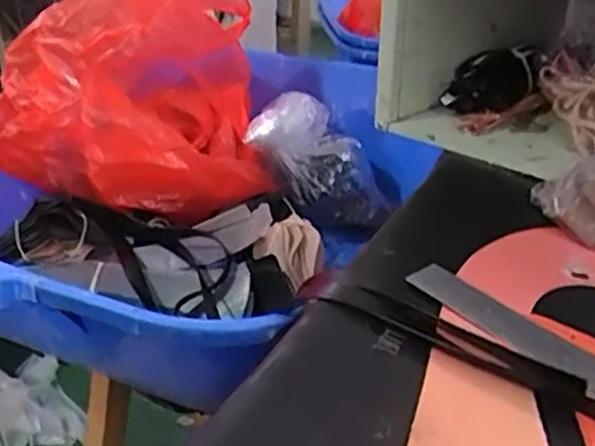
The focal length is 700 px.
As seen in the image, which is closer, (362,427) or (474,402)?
(474,402)

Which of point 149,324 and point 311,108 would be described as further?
point 311,108

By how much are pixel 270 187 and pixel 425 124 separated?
23.7 centimetres

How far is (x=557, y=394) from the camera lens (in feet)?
1.087

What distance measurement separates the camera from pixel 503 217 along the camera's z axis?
0.540m

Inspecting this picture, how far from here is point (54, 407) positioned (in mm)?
1340

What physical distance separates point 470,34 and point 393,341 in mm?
470

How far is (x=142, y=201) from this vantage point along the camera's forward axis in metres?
0.794

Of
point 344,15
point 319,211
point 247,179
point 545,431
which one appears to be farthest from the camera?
point 344,15

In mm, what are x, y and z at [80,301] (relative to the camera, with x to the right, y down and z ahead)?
(-148, 54, 471)

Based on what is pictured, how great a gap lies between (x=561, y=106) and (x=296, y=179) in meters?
0.322

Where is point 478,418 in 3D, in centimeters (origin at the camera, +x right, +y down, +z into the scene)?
(8.2, 8.9, 32.0)

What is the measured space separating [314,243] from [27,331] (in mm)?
284

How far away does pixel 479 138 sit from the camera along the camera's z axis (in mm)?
624

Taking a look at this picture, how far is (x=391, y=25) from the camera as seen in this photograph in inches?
24.37

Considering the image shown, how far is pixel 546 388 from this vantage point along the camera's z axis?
33.5 cm

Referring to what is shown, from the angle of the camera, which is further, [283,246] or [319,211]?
[319,211]

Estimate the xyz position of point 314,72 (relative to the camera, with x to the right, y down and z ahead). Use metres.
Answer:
(0.023, -0.209, 0.969)

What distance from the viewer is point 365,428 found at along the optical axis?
36.8 centimetres

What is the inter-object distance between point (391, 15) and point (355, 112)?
0.353m

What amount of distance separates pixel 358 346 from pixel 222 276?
0.361 metres

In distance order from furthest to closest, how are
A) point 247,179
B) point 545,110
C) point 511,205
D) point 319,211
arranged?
point 319,211, point 247,179, point 545,110, point 511,205

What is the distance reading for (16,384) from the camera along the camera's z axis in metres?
1.361
